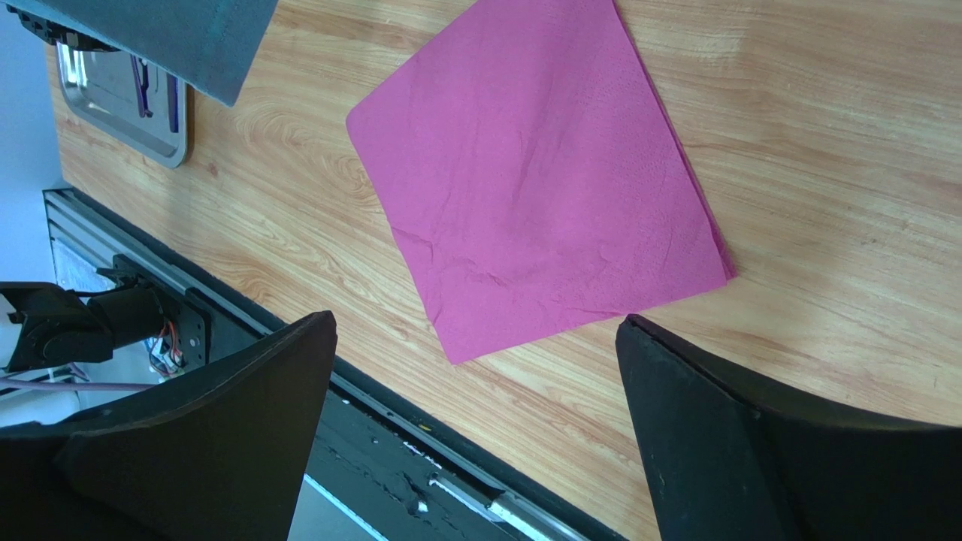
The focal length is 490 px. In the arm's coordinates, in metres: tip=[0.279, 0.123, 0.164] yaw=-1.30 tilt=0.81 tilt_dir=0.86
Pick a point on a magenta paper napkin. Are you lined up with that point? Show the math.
Magenta paper napkin: at (512, 136)
Where the gripper would land, going straight down: (609, 245)
Error right in the picture: about -0.061 m
Error up in the picture: about 0.061 m
Picture right, in the arm's axes = (cos(yaw), sin(yaw)) = (cos(-1.30), sin(-1.30)) = (0.267, -0.964)
Picture up, in the arm's axes = (-sin(yaw), cos(yaw)) = (0.964, 0.267)
Move = error right * picture right + error up * picture up = -0.061 * (0.267, -0.964) + 0.061 * (0.964, 0.267) = (0.043, 0.075) m
Goal = tip + move = (0.279, 0.123) + (0.043, 0.075) = (0.322, 0.198) m
Length of the move = sqrt(0.043^2 + 0.075^2) = 0.086 m
Lined up (within 0.02 m)? 0.086 >= 0.02, so no
